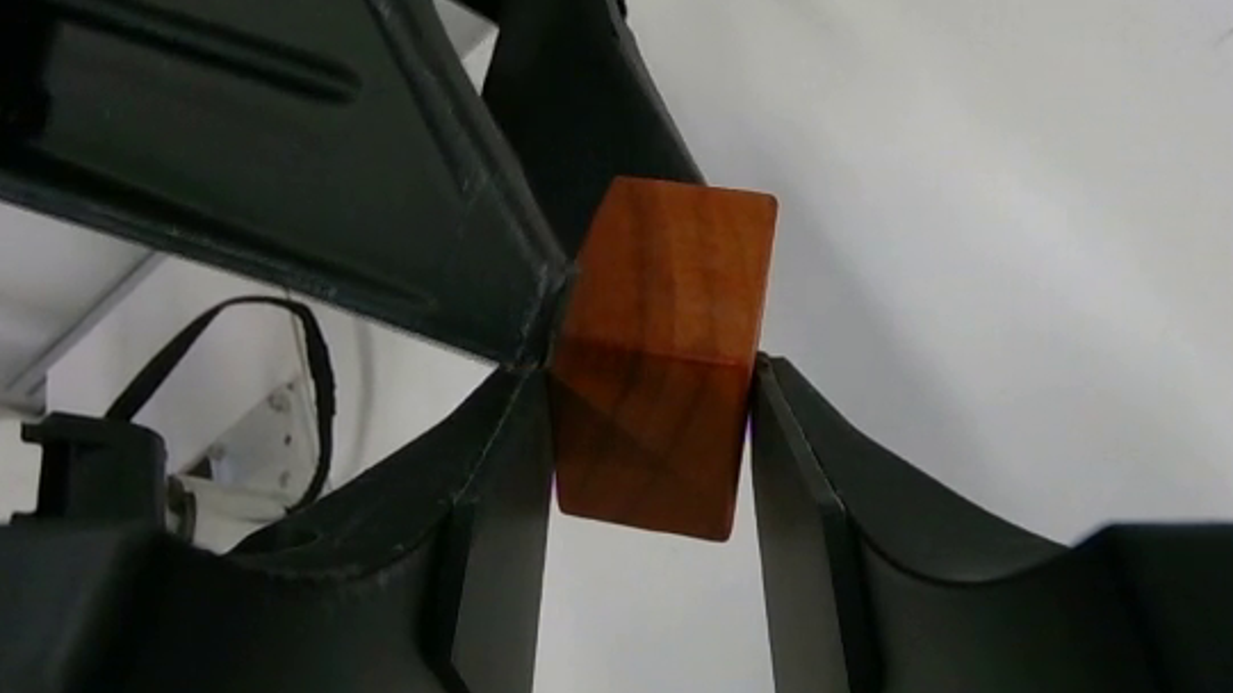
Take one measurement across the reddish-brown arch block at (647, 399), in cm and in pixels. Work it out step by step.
Actual size ≈ 5.6 cm
Edge pixels: (629, 525), (678, 186)
Size in the image = √((678 - 629)² + (525 - 186)²) = 343 px
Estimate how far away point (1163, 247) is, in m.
0.354
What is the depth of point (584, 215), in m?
0.197
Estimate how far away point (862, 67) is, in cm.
45.8
